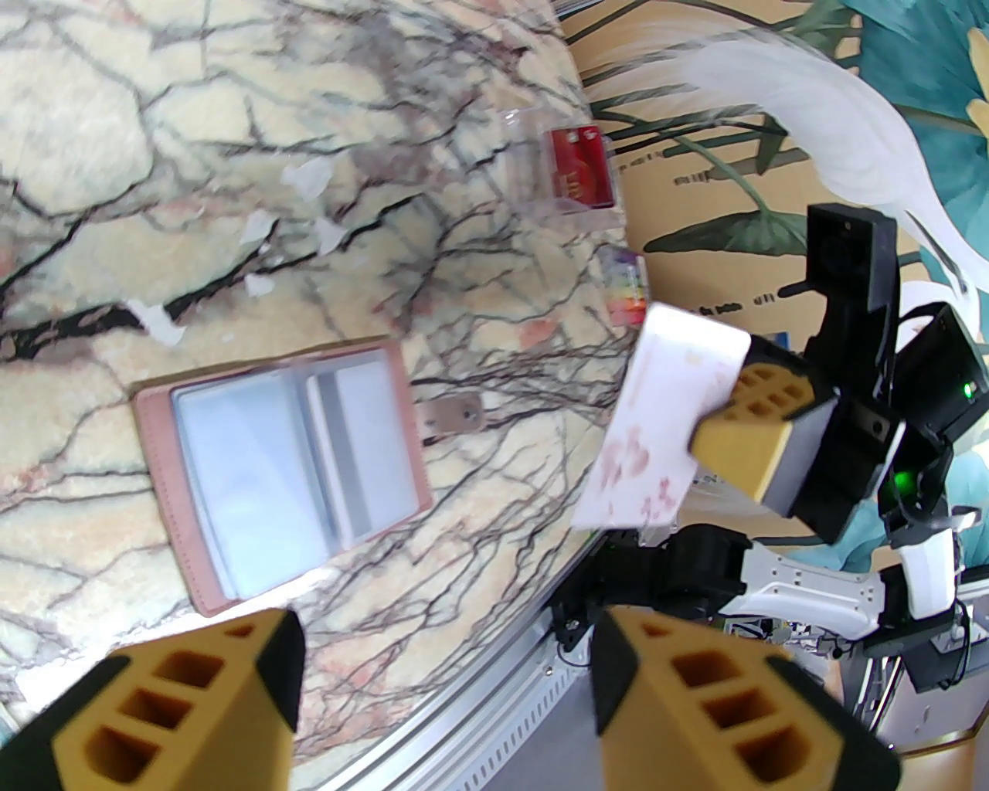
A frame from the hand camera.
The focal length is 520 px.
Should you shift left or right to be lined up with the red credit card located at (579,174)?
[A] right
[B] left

A

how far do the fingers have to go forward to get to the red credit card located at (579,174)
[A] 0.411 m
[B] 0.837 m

A

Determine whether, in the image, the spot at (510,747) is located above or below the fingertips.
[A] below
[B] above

A

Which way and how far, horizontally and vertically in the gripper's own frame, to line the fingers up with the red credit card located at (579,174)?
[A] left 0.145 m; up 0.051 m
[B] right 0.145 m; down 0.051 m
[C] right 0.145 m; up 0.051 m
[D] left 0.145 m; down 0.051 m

C

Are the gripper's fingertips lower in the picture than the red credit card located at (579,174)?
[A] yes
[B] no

A

